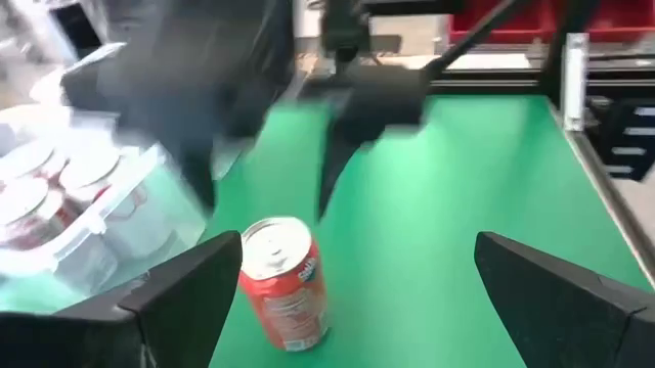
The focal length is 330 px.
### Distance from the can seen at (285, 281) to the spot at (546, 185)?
Around 37.0 centimeters

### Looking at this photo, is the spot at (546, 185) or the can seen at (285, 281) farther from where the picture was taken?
The spot at (546, 185)

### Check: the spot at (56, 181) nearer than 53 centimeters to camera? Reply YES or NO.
YES

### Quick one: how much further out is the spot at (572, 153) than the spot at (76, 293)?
Around 16.9 centimeters

